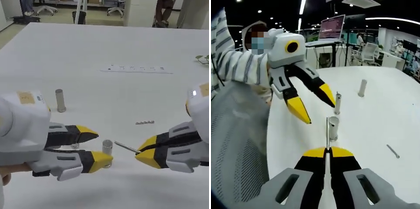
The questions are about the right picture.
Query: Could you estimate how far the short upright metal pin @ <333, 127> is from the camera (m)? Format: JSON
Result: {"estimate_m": 0.162}
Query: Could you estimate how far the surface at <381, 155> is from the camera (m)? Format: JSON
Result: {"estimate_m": 0.144}
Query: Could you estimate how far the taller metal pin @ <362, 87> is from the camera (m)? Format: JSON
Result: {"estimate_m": 0.290}
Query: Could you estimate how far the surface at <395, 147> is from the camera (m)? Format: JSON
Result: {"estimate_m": 0.146}
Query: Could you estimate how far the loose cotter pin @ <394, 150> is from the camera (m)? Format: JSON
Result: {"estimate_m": 0.141}
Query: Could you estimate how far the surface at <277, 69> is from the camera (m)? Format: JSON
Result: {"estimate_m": 0.164}
